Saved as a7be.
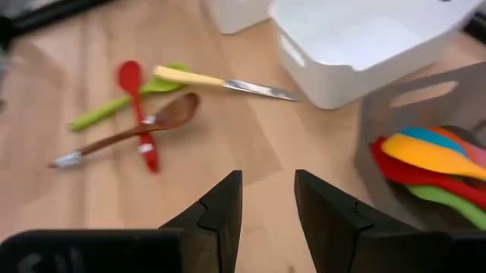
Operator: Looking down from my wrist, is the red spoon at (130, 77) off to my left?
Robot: yes
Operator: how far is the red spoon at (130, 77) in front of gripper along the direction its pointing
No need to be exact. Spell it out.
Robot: eleven inches
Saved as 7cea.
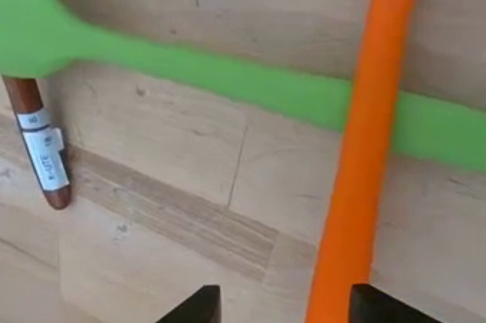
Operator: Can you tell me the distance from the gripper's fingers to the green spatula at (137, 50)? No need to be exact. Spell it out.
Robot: three inches
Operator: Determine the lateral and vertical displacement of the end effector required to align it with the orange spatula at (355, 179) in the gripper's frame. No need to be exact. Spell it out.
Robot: one inch to the right, one inch up
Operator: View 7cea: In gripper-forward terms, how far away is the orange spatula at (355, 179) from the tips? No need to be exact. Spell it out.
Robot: one inch
